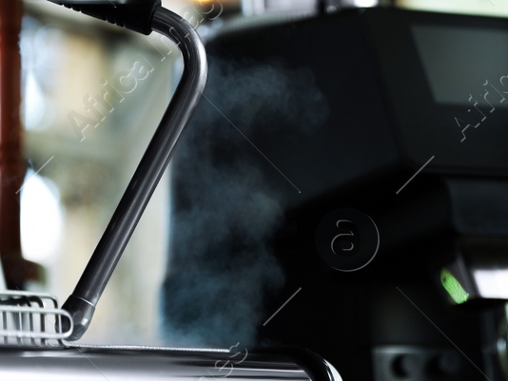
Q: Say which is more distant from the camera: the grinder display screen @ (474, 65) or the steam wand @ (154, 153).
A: grinder display screen
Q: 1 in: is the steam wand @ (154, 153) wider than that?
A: nope
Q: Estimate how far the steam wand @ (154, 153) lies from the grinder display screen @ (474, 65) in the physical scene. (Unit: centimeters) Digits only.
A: 31.7
